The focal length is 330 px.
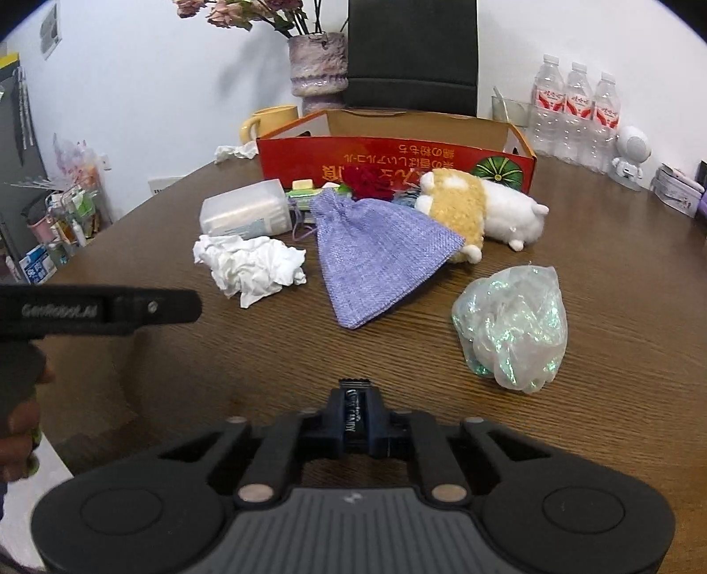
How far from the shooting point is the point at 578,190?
421 mm

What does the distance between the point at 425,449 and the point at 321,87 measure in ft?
2.333

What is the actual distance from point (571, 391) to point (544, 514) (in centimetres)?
15.5

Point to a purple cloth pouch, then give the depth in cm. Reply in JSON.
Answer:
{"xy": [376, 256], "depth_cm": 24.0}

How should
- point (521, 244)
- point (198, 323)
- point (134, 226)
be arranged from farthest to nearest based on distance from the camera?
point (134, 226) > point (521, 244) > point (198, 323)

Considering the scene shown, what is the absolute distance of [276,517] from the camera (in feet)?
0.147

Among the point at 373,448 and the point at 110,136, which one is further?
the point at 110,136

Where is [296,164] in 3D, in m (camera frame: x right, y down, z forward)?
(-0.070, -0.152, 0.384)

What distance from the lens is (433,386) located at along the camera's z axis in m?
0.174

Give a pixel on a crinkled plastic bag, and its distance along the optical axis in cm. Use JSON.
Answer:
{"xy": [513, 323], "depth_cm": 14.5}

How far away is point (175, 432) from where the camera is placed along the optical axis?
0.157 m

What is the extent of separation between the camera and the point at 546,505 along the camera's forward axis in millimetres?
43

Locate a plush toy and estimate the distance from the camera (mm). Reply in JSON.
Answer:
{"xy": [482, 208], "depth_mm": 256}

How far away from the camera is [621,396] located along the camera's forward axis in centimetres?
14.9

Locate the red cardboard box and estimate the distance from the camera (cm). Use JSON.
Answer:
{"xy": [398, 155], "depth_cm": 33.9}

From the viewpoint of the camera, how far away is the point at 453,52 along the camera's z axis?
467 mm

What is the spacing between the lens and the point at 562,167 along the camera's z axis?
52.0 centimetres

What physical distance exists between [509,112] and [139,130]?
130.3 cm

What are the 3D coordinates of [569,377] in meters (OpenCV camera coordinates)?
(0.135, 0.053, 0.167)

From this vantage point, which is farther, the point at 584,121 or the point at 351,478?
the point at 584,121

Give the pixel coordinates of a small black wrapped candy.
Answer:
(352, 416)

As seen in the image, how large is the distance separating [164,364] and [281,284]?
104mm

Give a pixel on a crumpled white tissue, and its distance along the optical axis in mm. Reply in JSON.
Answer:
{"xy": [249, 267], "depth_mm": 234}
